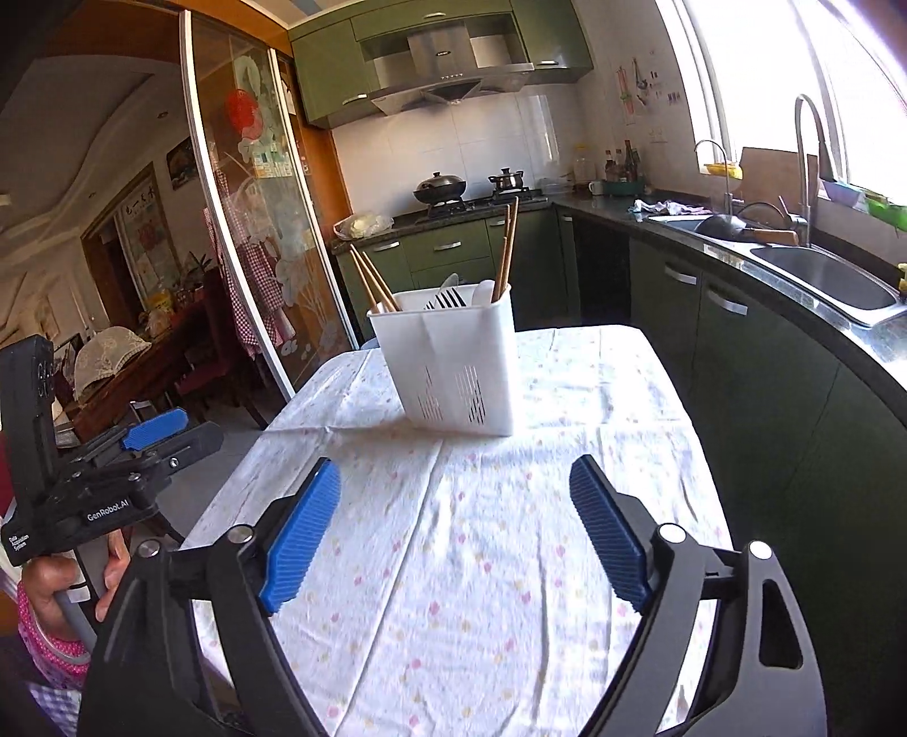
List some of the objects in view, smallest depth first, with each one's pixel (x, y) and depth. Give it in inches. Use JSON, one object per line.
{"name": "white spoon", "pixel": [482, 293], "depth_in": 13.7}
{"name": "stainless steel sink", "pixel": [687, 223], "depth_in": 32.9}
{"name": "red checkered apron", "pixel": [258, 269], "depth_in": 47.3}
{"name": "green plastic basket", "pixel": [636, 188], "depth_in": 58.5}
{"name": "metal cooking pot", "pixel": [439, 189], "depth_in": 72.1}
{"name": "metal cooking pot", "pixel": [508, 180], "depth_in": 73.5}

